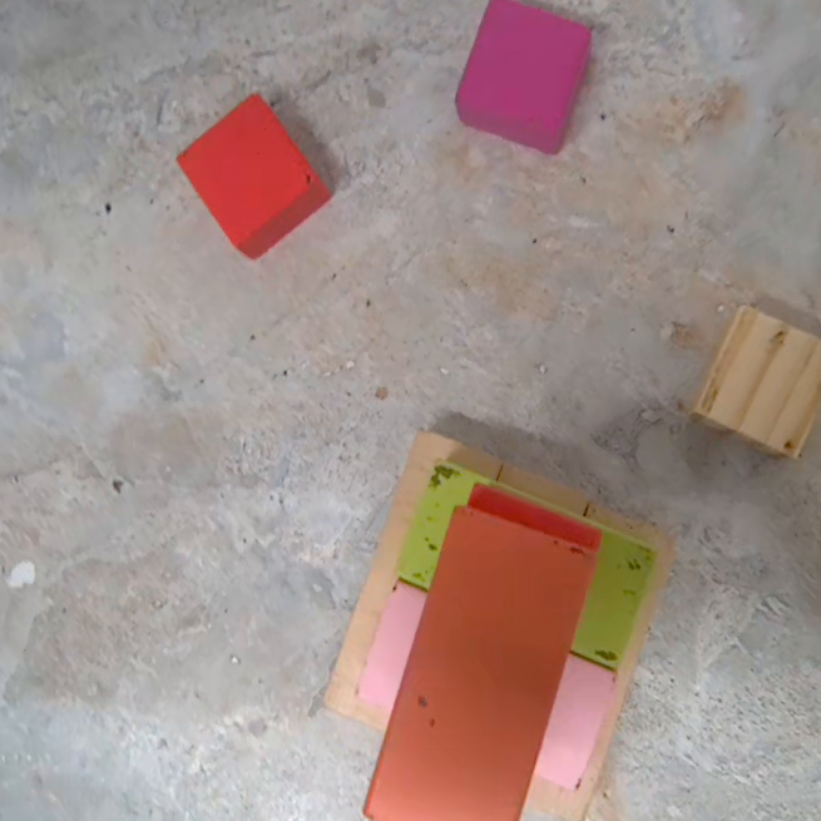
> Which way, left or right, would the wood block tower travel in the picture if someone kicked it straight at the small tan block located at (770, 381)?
right
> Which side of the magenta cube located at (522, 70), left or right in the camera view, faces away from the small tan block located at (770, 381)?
left
